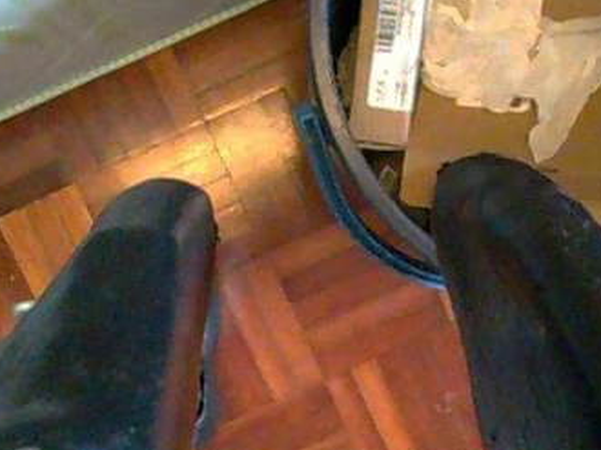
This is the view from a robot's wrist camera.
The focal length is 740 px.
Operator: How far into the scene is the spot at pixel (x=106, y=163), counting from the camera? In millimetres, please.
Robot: ~660 mm
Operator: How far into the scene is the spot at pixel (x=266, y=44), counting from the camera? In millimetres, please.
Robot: ~657 mm
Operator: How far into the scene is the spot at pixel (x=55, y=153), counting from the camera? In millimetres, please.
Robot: ~658 mm
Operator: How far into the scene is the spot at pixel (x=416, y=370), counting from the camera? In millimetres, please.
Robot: ~682 mm
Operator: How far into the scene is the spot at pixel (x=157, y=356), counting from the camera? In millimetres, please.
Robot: ~64 mm
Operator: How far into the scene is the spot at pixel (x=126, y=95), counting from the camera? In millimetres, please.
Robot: ~657 mm
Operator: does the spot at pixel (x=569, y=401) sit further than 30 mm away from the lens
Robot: yes
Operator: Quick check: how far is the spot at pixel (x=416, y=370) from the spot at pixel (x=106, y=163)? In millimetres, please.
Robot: ~338 mm
